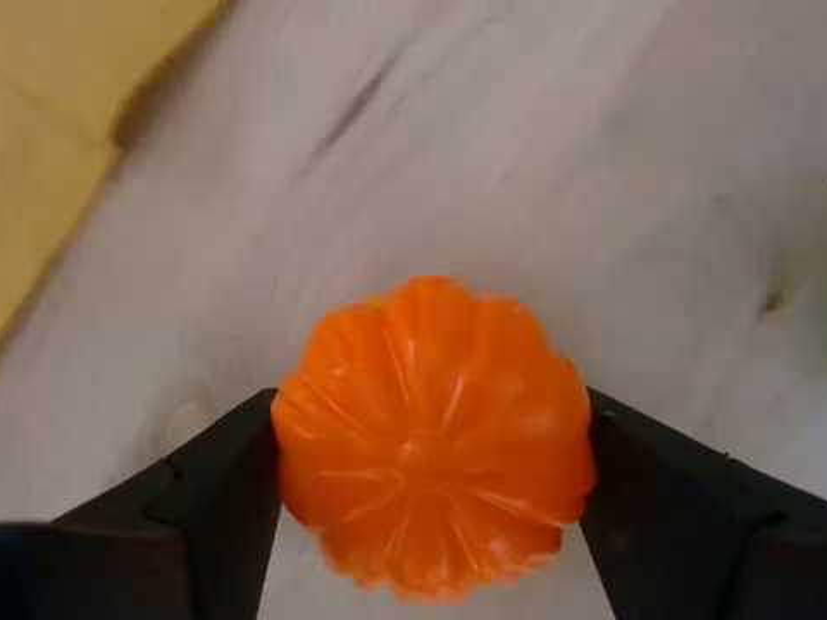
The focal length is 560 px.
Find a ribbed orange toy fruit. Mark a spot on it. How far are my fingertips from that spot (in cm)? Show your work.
Where the fingertips would meet: at (410, 413), depth ≈ 11.0 cm
Ribbed orange toy fruit: at (431, 450), depth ≈ 7.5 cm
Forward = object depth - fingertip depth = 7.5 - 11.0 = -3.5 cm
Right of the fingertips ≈ 0.0 cm
Down from the fingertips ≈ -0.1 cm
Distance = √(forward² + right² + down²) = √((-3.5)² + 0.0² + (-0.1)²) = 3.5 cm
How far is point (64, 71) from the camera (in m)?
0.116
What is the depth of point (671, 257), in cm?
10.0
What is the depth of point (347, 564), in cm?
8.0
